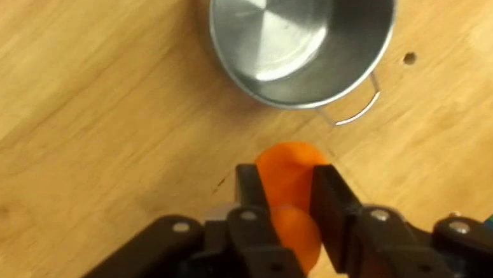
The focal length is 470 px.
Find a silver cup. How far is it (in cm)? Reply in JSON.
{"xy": [276, 10], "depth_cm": 28.6}
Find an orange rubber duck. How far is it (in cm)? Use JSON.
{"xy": [294, 234], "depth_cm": 15.4}
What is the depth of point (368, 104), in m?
0.318
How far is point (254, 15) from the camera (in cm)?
28.5
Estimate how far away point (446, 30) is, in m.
0.314
